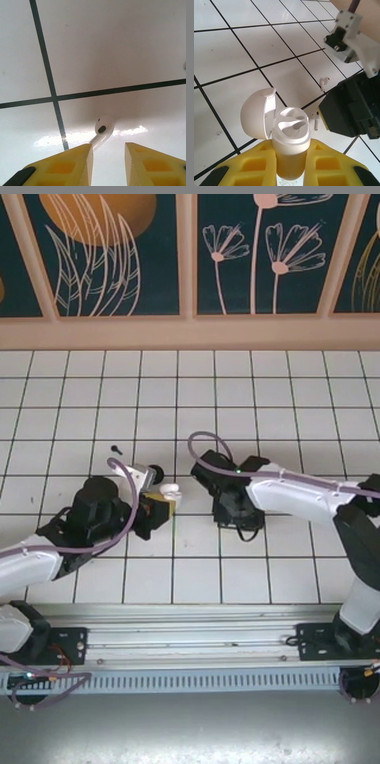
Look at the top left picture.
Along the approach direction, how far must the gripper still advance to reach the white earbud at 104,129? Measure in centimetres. 2.6
